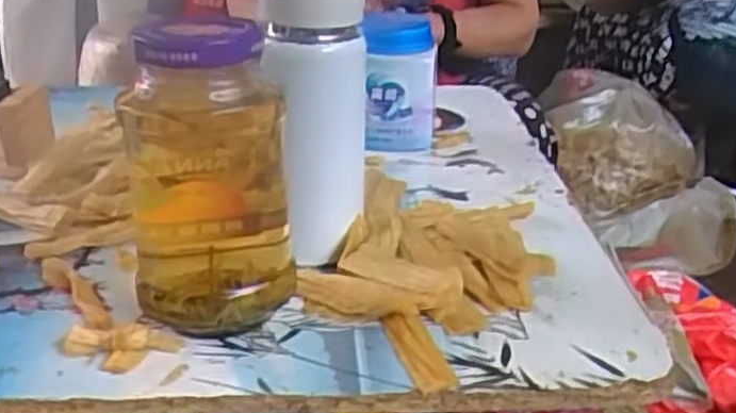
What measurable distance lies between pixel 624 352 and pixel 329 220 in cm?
31.6

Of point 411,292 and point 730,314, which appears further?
point 730,314

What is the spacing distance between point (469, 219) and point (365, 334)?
0.158 metres

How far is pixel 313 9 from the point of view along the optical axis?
51.3 centimetres

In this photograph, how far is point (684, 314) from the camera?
110.1 cm

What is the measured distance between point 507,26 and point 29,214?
2.528ft

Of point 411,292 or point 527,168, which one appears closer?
point 411,292

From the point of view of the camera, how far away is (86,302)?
50.6 cm

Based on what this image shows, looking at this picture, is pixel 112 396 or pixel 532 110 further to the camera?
pixel 532 110

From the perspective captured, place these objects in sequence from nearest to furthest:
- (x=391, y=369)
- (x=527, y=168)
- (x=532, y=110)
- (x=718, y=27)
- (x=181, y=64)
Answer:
1. (x=181, y=64)
2. (x=391, y=369)
3. (x=527, y=168)
4. (x=532, y=110)
5. (x=718, y=27)

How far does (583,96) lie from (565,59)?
368 millimetres

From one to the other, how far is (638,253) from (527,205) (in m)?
0.402

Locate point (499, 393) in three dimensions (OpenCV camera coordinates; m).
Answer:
(0.071, 0.101, 0.441)

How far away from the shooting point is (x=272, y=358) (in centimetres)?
47.0

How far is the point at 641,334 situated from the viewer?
0.491 m

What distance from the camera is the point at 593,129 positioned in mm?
1726

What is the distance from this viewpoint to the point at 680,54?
1706mm

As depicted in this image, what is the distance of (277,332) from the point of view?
49.4 centimetres

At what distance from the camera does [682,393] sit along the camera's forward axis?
0.896 m

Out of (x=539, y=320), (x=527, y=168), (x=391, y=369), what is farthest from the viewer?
(x=527, y=168)

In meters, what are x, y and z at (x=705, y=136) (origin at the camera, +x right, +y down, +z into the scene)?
(0.748, -0.155, 1.809)

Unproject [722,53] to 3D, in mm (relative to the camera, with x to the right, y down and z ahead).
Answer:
(721, -311, 1657)

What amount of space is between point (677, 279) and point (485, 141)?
53.8cm
